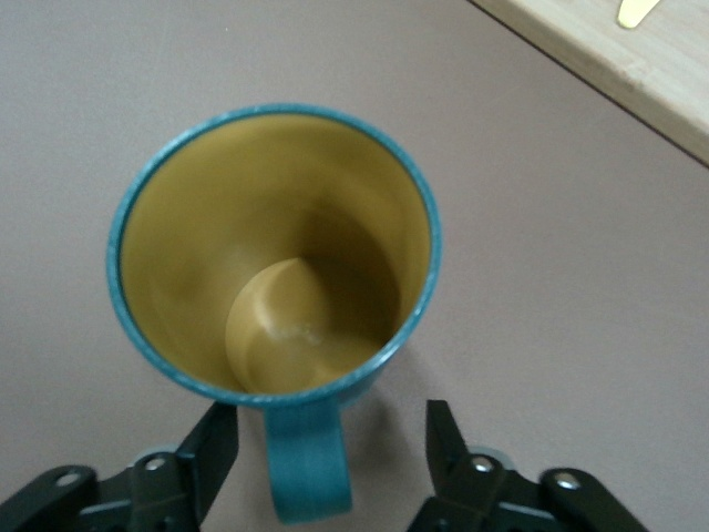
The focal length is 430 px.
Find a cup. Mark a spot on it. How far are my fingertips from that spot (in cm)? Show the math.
Where the fingertips would meet: pixel (331, 433), depth ≈ 16.4 cm
Cup: pixel (274, 241), depth ≈ 17.6 cm
Ahead = object depth - fingertip depth = 17.6 - 16.4 = 1.2 cm
Right of the fingertips ≈ -2.4 cm
Down from the fingertips ≈ -7.4 cm
Total distance = √(ahead² + right² + down²) = √(1.2² + (-2.4)² + (-7.4)²) = 7.9 cm
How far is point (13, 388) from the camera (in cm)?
18.1
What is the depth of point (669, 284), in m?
0.211
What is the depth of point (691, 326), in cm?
20.2
